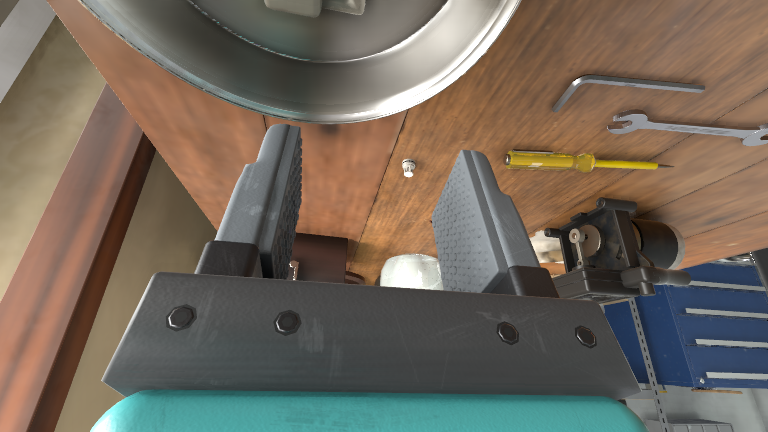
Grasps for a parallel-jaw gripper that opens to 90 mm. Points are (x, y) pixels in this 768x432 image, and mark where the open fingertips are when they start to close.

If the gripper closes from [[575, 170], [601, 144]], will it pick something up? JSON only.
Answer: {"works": true}

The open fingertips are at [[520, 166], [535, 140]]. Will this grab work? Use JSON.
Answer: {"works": true}

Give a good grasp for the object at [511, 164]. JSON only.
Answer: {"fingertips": [[548, 176], [585, 134]]}

